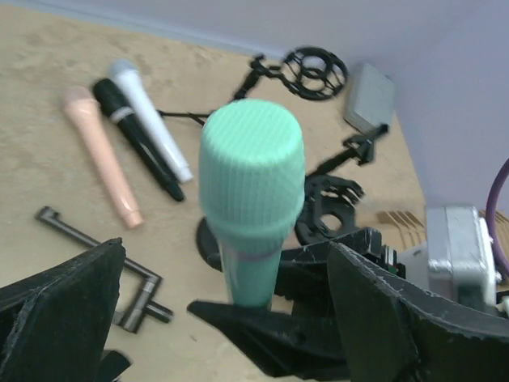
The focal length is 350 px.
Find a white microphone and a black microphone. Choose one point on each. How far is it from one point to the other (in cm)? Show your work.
White microphone: pixel (124, 74), depth ≈ 57.2 cm
Black microphone: pixel (109, 96), depth ≈ 55.1 cm
Offset across the image ≈ 4.6 cm
Depth offset = 57.2 − 55.1 = 2.1 cm
Total distance = √(offset across the image² + depth offset²) = √(4.6² + 2.1²) = 5.1 cm
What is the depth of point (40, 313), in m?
0.084
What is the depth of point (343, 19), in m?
0.769
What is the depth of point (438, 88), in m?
0.899
